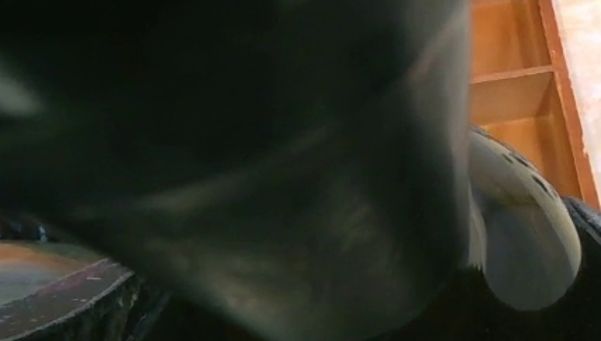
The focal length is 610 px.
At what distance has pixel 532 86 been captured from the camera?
0.278 metres

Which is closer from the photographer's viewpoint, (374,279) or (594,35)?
(374,279)

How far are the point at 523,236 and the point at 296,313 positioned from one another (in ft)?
0.127

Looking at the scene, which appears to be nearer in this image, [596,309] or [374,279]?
[374,279]

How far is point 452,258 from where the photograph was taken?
89 mm

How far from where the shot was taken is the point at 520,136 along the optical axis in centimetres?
30.3

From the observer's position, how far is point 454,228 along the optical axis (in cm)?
8.7

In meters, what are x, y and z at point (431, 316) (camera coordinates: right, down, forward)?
(0.020, 0.022, 0.091)

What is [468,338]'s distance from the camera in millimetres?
91

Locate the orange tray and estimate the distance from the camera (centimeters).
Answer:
(509, 52), 32.8 centimeters

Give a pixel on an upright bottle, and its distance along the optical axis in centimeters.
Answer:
(523, 235), 9.4 centimeters

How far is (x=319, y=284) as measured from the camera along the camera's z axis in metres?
0.076

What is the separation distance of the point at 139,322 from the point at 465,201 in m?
0.050

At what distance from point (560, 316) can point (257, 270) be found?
2.01 inches

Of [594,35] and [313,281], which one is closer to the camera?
[313,281]

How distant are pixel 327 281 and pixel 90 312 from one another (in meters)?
0.032

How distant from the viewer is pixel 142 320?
95 mm

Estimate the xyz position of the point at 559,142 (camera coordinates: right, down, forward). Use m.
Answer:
(0.126, -0.013, 0.280)

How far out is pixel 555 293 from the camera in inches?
3.59
